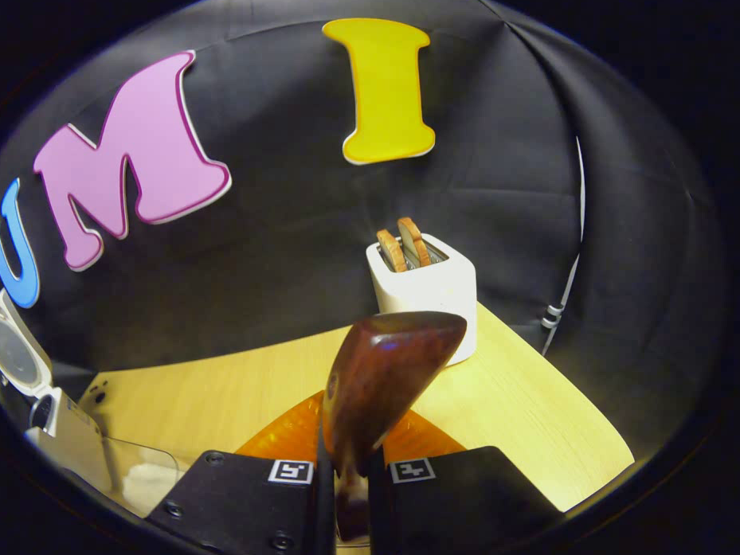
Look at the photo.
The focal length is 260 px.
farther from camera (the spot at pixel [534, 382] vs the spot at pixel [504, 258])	spot at pixel [504, 258]
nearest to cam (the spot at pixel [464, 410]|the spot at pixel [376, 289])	spot at pixel [464, 410]
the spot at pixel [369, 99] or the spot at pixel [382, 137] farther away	spot at pixel [382, 137]
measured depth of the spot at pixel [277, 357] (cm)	45.6
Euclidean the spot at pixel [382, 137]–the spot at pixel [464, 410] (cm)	44.0
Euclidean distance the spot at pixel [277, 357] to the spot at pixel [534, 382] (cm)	45.4
